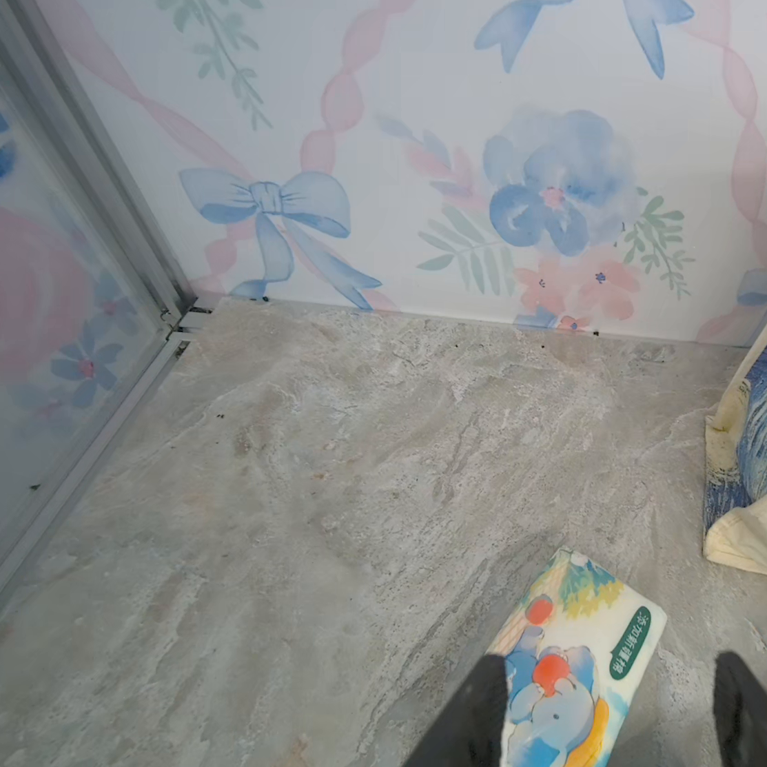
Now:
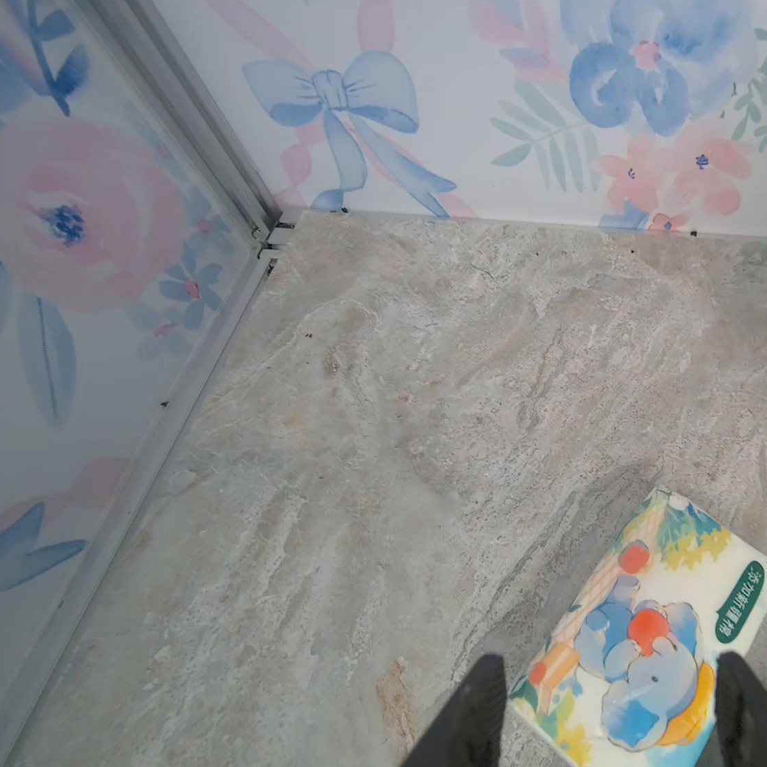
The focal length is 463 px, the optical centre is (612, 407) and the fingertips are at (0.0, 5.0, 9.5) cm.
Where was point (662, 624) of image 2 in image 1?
[563, 667]
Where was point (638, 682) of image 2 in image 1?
[541, 721]
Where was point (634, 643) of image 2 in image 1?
[538, 686]
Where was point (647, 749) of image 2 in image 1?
out of view
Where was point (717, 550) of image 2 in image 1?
[611, 598]
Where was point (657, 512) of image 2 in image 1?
[560, 569]
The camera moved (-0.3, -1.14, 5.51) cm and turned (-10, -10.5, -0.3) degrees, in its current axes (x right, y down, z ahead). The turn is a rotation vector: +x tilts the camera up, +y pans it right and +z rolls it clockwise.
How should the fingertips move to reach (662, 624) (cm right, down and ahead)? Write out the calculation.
Same point in image 1: (563, 667)
Lens distortion: small, but non-square pixels can throw off triangulation
Depth by eye ≈ 24.4 cm
Right of the camera ≈ 2.7 cm
Down from the camera ≈ 10.7 cm
From the fingertips = (right, down, depth) - fingertips = (2.7, 10.7, 24.4) - (0.0, 5.0, 9.5) = (2.7, 5.7, 14.9) cm
Between the fingers? no
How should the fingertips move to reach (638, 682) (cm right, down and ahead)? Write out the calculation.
Same point in image 1: (541, 721)
Lens distortion: small
Without the rotation = (541, 721) rotated by (10, 10.5, 0.3) degrees = (628, 612)
Parallax in y = 612 - 682 = -70 px
Pixels from centre = 612 - 407 = 205 px
Depth = (focal length * move down - pixels from centre * move ahead) / parallax = (463 * (-1.14) - 205 * 5.51) / (-70) = (-527.82 - 1129.55) / (-70) = -1657.37 / (-70) = 23.7 cm
Right of the camera ≈ 1.3 cm
Down from the camera ≈ 13.2 cm
From the fingertips = (right, down, depth) - fingertips = (1.3, 13.2, 23.7) - (0.0, 5.0, 9.5) = (1.3, 8.2, 14.2) cm
Between the fingers? no
